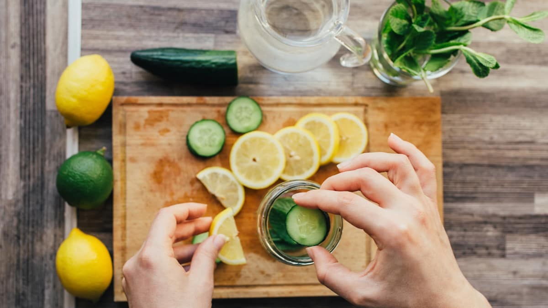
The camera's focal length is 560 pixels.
Find the true width of the glass jar at x=266, y=230. Roughly is fine. Answer: around 0.08m
Depth to the glass jar at x=266, y=230, please. Roughly is fine. Answer: around 0.57m
How much is the width of the green lime? Roughly is fine. Answer: around 0.06m
Give me the width of the lemon slice at x=257, y=159, please. Roughly is fine. Answer: around 0.06m
